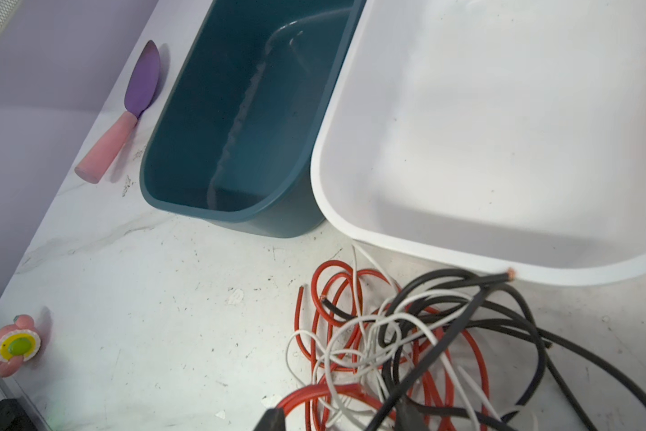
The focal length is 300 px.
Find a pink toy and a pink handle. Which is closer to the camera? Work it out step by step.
Pink toy: at (16, 344), depth ≈ 31.4 cm
Pink handle: at (91, 169), depth ≈ 35.9 cm
Compare the depths: 31.4 < 35.9
Closer to the camera: pink toy
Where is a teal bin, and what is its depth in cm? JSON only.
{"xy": [232, 141], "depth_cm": 30.2}
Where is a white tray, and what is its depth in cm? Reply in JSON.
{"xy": [533, 137], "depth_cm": 18.5}
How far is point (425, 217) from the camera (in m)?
0.197
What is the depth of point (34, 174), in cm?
46.4
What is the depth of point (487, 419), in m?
0.144
